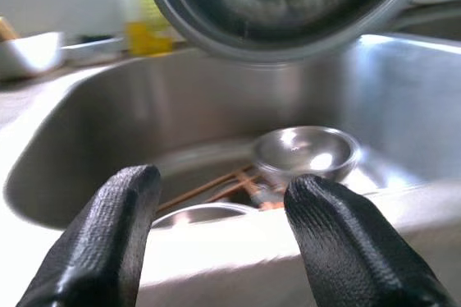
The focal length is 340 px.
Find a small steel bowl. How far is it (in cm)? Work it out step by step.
Position in the image: (326, 153)
Edges: (253, 159), (359, 150)
Apparent size = √((359 − 253)² + (159 − 150)²) = 106 px
Actual size ≈ 14.9 cm
Distance from the camera = focal length × actual size / apparent size = 340 × 14.9 / 106 = 47.8 cm
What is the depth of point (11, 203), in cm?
20.0
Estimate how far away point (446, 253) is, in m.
0.111
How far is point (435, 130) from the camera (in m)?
0.397
